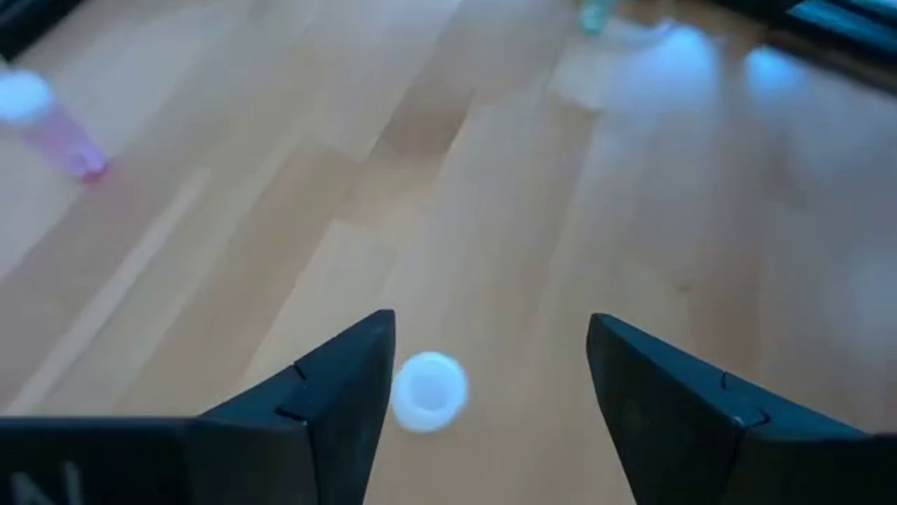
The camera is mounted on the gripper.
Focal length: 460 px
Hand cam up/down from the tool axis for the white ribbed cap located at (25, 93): up
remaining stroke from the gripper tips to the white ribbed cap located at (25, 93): 143 millimetres
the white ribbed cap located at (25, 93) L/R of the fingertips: left
